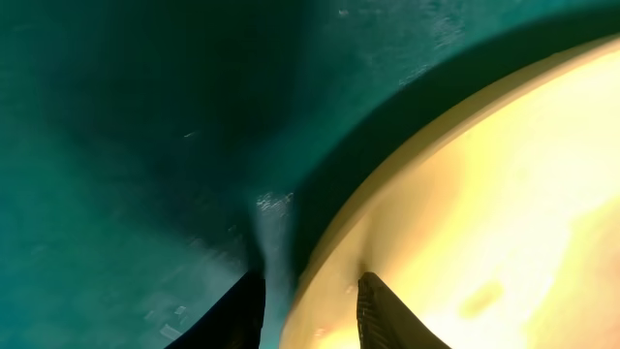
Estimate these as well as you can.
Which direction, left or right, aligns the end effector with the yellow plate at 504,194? right
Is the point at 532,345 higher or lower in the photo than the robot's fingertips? lower
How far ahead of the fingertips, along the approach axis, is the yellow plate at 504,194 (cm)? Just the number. 1.8
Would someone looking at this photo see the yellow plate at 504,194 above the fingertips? yes
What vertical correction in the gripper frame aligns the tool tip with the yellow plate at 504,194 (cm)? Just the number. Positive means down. -2.2
